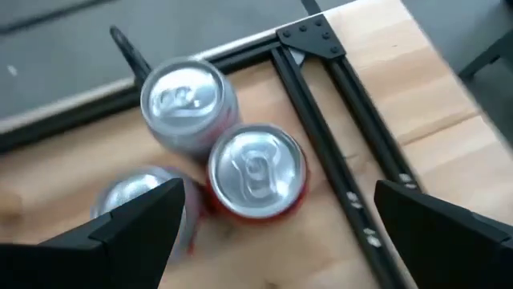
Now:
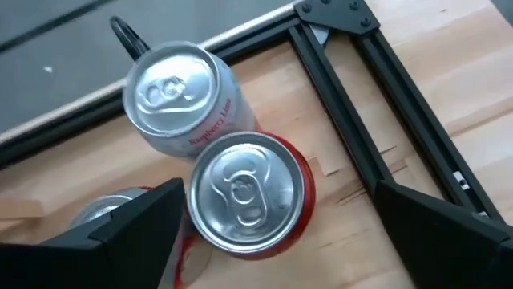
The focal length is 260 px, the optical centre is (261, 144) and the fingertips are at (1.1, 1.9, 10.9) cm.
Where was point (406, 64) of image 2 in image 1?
[366, 86]
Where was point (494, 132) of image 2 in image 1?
[433, 144]
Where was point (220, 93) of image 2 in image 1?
[224, 102]
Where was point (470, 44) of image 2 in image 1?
[415, 73]
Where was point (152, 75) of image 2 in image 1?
[163, 83]
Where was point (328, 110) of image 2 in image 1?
[303, 121]
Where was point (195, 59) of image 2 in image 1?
[202, 73]
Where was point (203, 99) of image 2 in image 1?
[209, 106]
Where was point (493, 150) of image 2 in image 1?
[433, 158]
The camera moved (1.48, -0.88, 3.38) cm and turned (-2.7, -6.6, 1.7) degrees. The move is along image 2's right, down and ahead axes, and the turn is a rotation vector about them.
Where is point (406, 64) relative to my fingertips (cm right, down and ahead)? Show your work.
In image 1: (366, 86)
Lens distortion: small
Corrected for the turn = (366, 86) rotated by (2.7, 6.6, -1.7) degrees = (402, 66)
Disparity in x = 402 − 406 = -4 px, too small to triangulate
Estimated depth ≈ 23.4 cm
Right of the camera ≈ 13.2 cm
Down from the camera ≈ -7.3 cm
From the fingertips = (right, down, depth) − fingertips = (13.2, -7.3, 23.4) − (1.1, 1.9, 10.9) = (12.1, -9.2, 12.5) cm
Between the fingers? no
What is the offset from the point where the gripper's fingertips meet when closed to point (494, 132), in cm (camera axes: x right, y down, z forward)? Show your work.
In image 1: (433, 144)
Lens distortion: small, but the parallax is too slight for a reliable depth
Estimated depth ≈ 20.7 cm
Right of the camera ≈ 18.9 cm
Down from the camera ≈ -1.0 cm
From the fingertips = (right, down, depth) − fingertips = (18.9, -1.0, 20.7) − (1.1, 1.9, 10.9) = (17.8, -2.9, 9.8) cm
Between the fingers? no
